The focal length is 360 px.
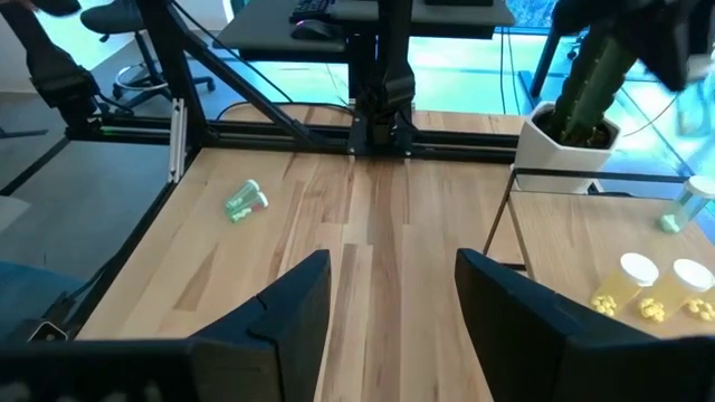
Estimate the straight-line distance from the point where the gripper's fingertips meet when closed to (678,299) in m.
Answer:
0.311

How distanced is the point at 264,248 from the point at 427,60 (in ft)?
8.891

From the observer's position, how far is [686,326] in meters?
0.308

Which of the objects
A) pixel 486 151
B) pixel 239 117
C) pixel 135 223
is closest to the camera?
pixel 135 223

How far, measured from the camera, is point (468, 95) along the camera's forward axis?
2.481 meters

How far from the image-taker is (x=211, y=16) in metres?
3.183

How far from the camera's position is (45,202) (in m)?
1.773

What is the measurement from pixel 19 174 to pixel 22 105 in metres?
0.854

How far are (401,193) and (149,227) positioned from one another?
41.7 centimetres

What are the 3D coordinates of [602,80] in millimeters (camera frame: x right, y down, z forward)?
(303, -152, 456)

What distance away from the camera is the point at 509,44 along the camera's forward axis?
3128mm

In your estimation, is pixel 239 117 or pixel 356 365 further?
pixel 239 117

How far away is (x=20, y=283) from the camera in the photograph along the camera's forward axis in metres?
0.621

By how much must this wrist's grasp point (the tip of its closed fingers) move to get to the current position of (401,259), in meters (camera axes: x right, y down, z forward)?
(0.044, 0.069, 0.425)

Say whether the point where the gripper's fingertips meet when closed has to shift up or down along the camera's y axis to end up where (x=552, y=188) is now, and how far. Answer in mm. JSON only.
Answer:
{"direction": "up", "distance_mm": 33}

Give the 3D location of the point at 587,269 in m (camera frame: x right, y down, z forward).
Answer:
(0.217, 0.068, 0.349)

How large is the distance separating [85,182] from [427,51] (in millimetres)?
2559

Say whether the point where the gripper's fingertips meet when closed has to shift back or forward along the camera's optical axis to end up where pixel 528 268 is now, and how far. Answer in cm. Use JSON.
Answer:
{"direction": "forward", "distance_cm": 24.6}

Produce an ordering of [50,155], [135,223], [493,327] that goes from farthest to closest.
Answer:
[50,155], [135,223], [493,327]

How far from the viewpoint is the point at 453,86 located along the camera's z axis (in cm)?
257.5

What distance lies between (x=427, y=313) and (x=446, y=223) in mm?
165

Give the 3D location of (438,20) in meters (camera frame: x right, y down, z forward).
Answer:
(0.181, -0.438, 0.877)

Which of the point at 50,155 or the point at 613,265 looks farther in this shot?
the point at 50,155

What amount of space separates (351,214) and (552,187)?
30.2cm

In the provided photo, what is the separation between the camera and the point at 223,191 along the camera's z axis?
0.633 m

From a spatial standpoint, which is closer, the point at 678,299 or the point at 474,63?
the point at 678,299

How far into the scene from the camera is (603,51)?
0.429m
